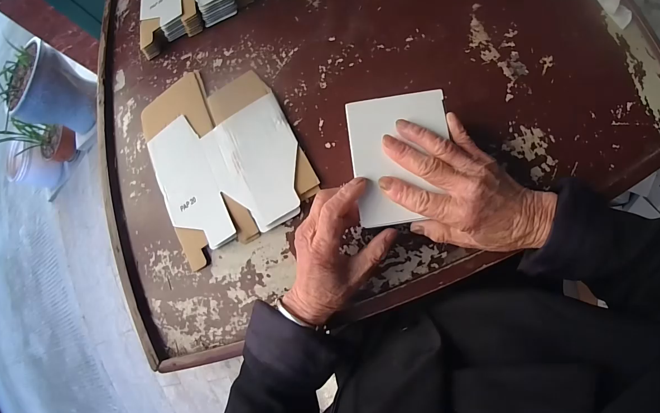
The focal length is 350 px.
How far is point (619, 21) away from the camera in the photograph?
0.317 meters

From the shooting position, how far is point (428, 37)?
0.382m

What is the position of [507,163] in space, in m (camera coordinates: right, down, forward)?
(0.200, -0.046, 0.350)

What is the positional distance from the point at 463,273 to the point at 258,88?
12.94 inches

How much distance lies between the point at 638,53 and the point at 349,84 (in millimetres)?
434

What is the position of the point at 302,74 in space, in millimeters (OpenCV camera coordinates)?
(-39, -164, 413)

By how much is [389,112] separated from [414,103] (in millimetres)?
24

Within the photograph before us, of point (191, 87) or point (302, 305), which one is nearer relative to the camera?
point (302, 305)

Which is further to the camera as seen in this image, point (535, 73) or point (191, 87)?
point (191, 87)

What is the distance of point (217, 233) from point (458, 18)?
1.340 feet

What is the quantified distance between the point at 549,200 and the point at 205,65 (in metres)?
0.468

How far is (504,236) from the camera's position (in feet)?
0.861

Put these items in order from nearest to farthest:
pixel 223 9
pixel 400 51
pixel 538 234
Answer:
pixel 538 234 → pixel 400 51 → pixel 223 9

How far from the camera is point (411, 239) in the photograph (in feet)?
1.216

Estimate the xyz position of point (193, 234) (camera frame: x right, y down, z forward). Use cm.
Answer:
(-17.7, 3.8, 41.8)

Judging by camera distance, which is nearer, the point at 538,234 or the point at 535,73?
the point at 538,234

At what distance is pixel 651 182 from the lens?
2.367ft

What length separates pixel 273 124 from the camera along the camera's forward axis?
40.2cm

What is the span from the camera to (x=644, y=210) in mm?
750

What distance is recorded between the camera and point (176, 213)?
0.422 m

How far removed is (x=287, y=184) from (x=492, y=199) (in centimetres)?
22.3

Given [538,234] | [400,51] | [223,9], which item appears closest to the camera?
[538,234]

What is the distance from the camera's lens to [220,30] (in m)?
0.453
